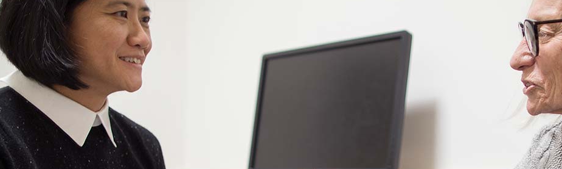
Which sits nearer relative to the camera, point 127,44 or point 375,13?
point 127,44

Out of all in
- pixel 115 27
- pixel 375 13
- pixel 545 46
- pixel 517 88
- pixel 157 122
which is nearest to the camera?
pixel 545 46

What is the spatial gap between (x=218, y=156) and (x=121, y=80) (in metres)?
1.55

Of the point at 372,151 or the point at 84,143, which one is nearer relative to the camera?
the point at 84,143

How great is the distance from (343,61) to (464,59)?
410 mm

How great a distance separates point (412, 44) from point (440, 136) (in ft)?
1.09

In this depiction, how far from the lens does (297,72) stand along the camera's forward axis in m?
2.57

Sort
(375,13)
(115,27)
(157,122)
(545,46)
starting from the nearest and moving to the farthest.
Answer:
(545,46) → (115,27) → (375,13) → (157,122)

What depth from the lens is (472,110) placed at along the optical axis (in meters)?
2.18

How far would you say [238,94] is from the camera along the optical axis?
3003 millimetres

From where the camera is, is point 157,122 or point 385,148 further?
point 157,122

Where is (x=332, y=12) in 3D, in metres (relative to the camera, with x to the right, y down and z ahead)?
(0.19, -0.26, 2.68)

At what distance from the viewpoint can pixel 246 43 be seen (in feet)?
9.85

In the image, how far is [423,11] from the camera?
2361 millimetres

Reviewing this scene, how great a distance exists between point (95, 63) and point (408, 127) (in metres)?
1.18

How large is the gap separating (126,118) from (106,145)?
0.58 feet

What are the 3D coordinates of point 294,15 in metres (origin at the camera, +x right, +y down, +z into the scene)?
(0.05, -0.26, 2.82)

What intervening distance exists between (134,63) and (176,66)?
5.40 feet

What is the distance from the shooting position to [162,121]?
3184mm

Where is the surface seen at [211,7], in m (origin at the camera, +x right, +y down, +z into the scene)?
(-0.29, -0.33, 3.18)

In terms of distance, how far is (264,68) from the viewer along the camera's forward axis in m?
2.71

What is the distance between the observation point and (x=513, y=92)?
6.76ft

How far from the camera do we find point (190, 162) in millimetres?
3221
